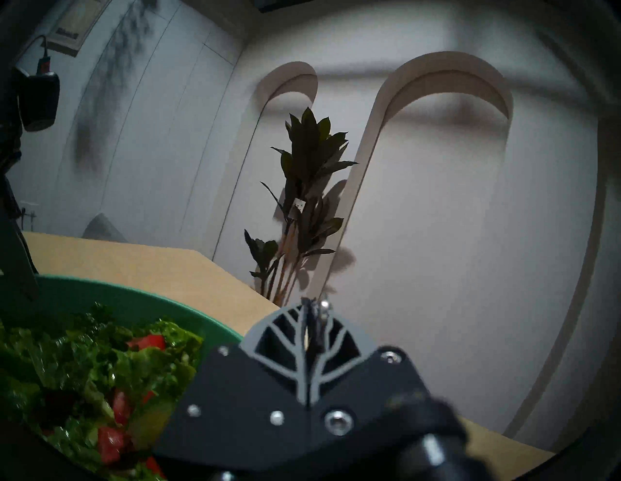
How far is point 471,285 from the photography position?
1040mm

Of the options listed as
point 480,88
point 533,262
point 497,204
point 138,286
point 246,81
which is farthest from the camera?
point 246,81

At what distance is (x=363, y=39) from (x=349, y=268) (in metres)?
1.66

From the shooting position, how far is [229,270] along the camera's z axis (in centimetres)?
224.4

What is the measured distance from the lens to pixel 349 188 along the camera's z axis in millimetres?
1515

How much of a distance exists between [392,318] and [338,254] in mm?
537

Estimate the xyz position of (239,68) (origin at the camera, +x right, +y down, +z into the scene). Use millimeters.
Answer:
(-712, -1806, 2269)

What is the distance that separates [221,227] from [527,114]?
249.9cm

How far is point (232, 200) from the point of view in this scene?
2.33m

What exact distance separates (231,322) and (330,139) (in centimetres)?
115.7

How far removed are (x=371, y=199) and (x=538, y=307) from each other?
1.08m

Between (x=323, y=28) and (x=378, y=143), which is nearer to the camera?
(x=378, y=143)

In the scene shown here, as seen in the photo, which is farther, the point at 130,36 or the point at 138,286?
the point at 130,36

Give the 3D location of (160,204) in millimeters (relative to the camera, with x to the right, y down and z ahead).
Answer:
(-1433, -351, 2198)

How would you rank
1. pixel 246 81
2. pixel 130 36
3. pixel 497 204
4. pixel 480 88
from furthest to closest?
pixel 246 81
pixel 130 36
pixel 480 88
pixel 497 204

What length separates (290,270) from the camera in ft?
5.19

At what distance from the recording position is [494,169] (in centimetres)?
117.3

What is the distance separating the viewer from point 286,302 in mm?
1591

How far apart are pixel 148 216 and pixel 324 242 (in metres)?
1.77

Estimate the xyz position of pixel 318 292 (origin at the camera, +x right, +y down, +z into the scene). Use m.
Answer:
(0.080, 0.360, 1.636)

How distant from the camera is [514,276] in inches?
36.99

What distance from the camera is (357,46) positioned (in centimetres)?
153.9

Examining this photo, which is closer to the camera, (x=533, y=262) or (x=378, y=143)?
(x=533, y=262)
